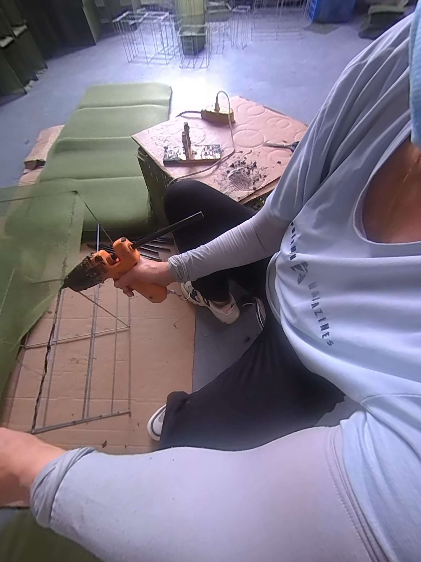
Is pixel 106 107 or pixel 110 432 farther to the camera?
pixel 106 107

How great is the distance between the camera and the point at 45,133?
1380 mm

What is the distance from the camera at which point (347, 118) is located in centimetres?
21.5

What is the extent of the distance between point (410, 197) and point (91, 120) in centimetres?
180.5

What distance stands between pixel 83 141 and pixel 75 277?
4.340ft

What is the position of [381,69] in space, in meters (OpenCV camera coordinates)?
(0.155, -0.192, 0.183)

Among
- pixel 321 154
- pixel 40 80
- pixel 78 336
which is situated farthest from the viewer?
pixel 40 80

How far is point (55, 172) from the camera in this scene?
3.615 feet

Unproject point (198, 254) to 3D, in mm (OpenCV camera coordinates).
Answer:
(-25, -54, 422)

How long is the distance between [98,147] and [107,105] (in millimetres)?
572

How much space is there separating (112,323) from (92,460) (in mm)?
625

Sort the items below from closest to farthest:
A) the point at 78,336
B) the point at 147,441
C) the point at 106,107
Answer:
the point at 147,441 < the point at 78,336 < the point at 106,107

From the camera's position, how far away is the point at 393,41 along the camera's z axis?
180 mm

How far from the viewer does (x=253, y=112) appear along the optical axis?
2.798ft

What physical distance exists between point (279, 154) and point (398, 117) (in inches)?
24.17

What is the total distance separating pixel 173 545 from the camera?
0.144m

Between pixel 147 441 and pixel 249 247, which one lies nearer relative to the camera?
pixel 249 247

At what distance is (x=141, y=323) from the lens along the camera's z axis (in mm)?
795

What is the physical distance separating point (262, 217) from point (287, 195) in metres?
0.072

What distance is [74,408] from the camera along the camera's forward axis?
665mm

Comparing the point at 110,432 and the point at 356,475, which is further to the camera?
the point at 110,432

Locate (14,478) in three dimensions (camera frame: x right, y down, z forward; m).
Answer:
(-0.211, 0.212, 0.217)

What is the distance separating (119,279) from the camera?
0.406m
